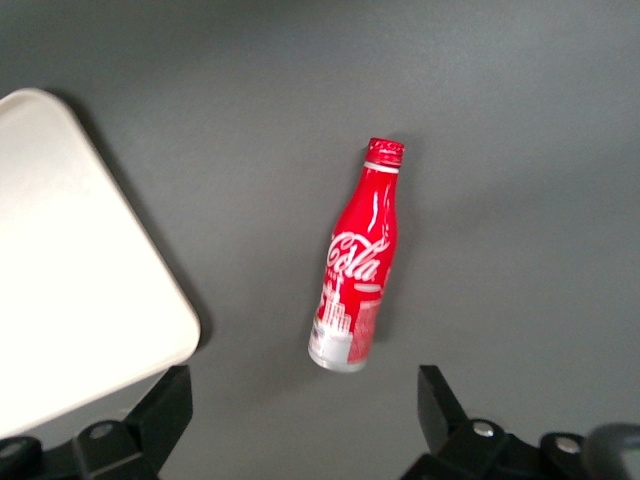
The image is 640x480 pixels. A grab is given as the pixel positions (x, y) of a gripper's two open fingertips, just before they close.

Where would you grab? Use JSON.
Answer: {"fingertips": [[316, 246], [402, 263]]}

